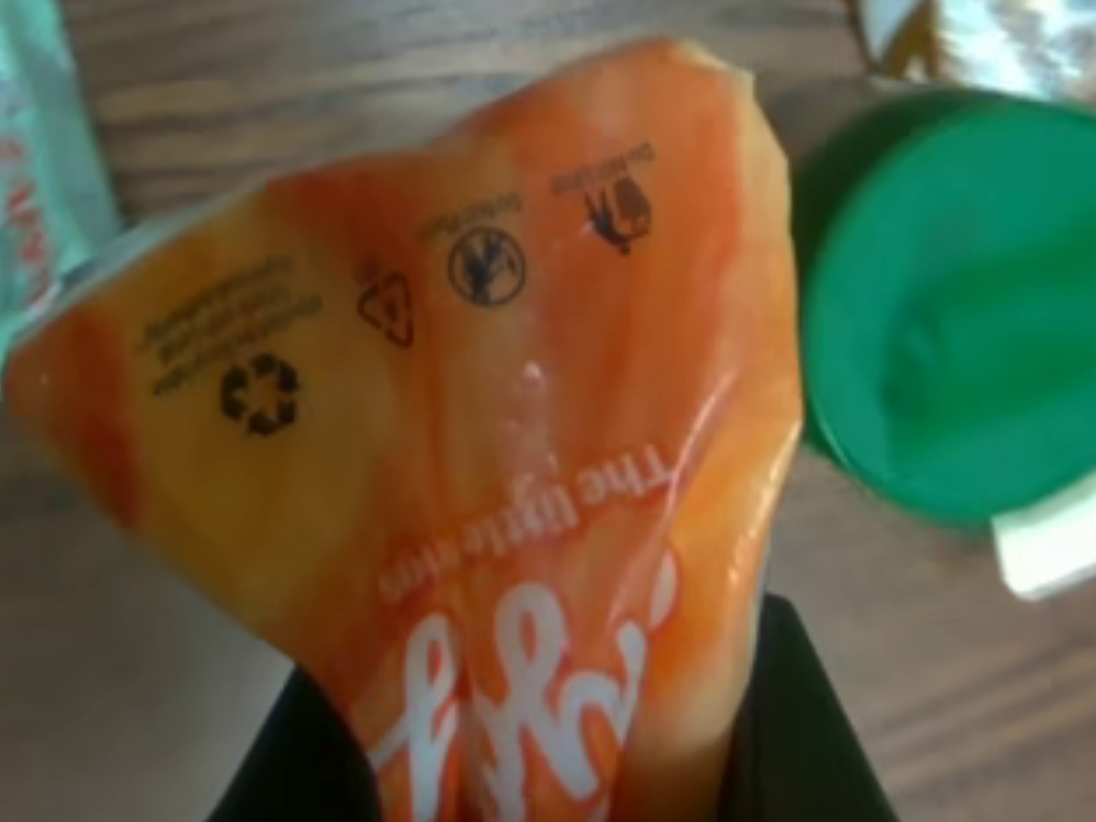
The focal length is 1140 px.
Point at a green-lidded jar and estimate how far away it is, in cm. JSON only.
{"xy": [992, 215], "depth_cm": 16.4}
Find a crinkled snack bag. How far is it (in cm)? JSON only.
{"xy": [414, 390], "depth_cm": 7.0}
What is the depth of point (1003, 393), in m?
0.170
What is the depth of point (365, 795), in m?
0.063
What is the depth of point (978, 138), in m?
0.161
